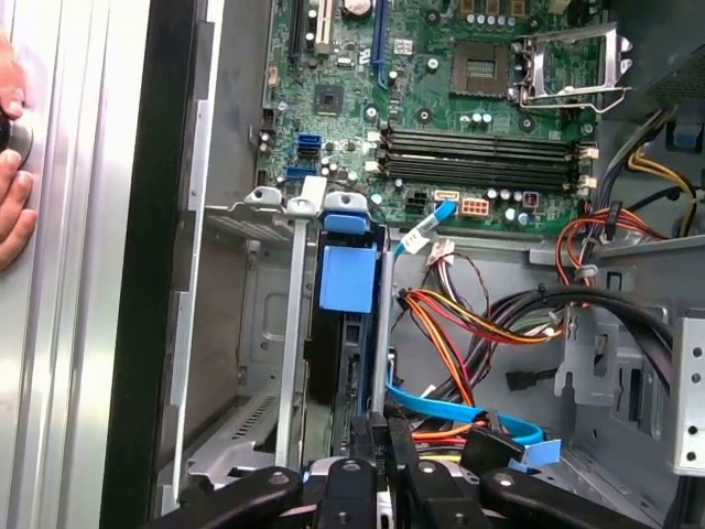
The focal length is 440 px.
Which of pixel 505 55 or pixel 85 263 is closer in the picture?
pixel 505 55

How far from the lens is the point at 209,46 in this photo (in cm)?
17.3

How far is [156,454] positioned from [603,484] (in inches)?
9.55

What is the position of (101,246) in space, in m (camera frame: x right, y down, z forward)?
(-0.200, -0.019, 0.345)

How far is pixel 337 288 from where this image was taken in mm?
178

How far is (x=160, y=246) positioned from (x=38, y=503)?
314 millimetres

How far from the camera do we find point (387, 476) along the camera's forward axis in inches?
5.04

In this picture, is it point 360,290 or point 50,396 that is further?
point 50,396

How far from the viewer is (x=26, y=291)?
346 millimetres

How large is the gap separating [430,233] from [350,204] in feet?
0.533

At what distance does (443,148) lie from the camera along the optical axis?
31.5 cm

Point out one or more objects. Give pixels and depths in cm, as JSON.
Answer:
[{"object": "disk", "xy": [343, 319], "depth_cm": 18.2}]

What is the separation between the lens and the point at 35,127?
349 mm

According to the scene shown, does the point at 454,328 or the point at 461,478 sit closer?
the point at 461,478

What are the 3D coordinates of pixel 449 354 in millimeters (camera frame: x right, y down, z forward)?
(56, 49, 252)

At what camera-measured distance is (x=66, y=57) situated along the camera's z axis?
0.350 meters

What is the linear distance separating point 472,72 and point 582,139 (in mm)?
94

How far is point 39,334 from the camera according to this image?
0.345 meters
